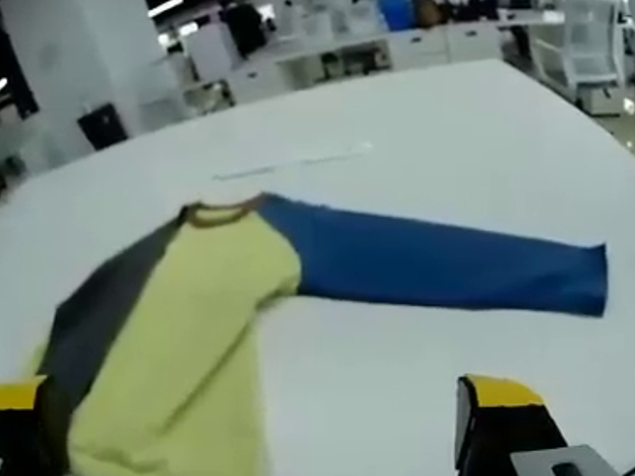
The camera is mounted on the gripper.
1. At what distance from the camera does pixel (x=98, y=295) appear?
39 centimeters
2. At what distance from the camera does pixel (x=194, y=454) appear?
22 centimeters
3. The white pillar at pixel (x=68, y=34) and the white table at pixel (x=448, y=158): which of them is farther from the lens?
the white pillar
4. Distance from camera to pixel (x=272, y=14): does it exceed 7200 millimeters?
no
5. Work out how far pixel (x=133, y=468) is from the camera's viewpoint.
21 centimeters
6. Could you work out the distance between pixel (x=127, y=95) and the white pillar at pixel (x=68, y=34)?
83 centimeters
